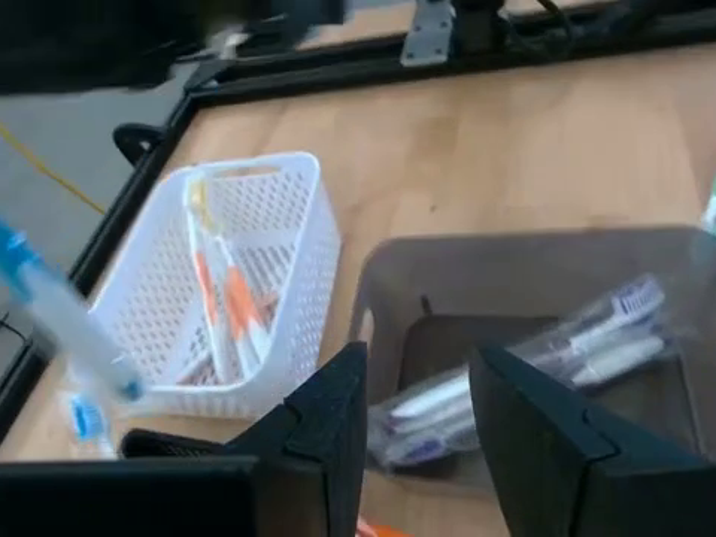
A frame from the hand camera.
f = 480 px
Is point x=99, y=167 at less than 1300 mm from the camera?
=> No
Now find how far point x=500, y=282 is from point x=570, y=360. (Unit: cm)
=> Approx. 6.3 cm
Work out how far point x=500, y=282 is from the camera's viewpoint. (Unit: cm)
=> Approx. 30.3 cm
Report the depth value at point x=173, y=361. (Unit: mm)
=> Approx. 389 mm
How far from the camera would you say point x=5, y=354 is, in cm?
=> Approx. 173.7 cm
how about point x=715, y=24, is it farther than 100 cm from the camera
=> No
